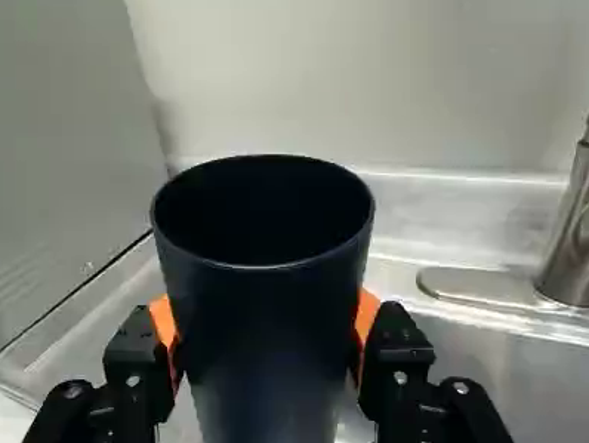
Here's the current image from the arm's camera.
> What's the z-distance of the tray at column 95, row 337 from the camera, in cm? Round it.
Estimated at 35 cm.
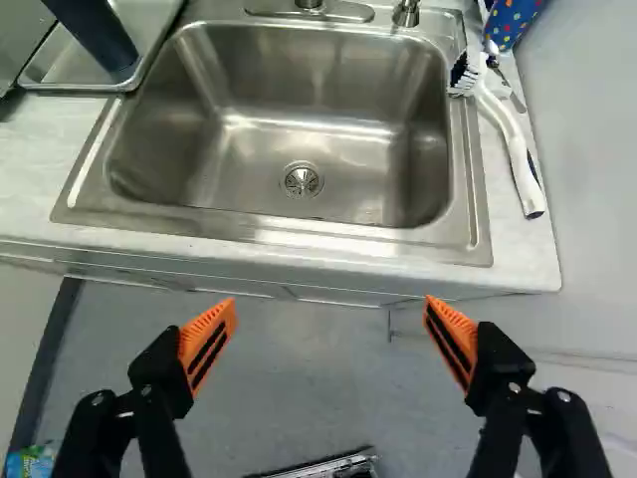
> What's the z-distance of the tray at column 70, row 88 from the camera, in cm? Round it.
Estimated at 40 cm.
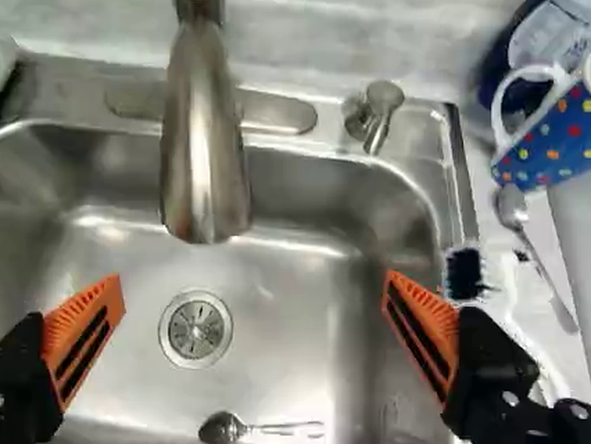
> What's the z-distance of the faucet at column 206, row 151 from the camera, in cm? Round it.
Estimated at 16 cm.
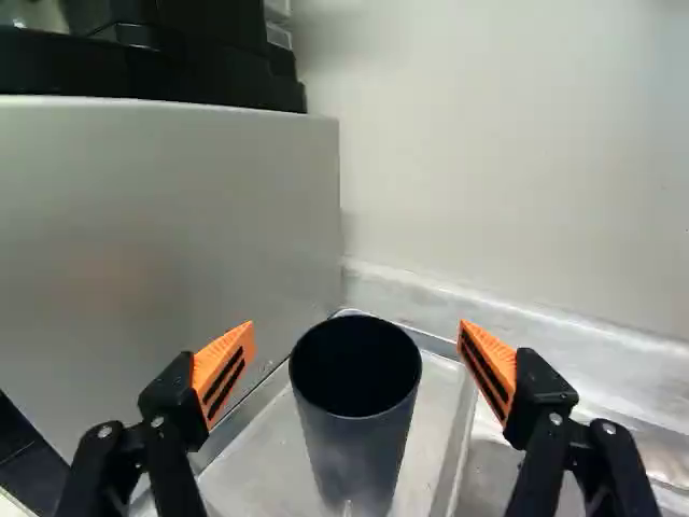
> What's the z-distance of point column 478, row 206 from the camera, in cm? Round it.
Estimated at 35 cm.
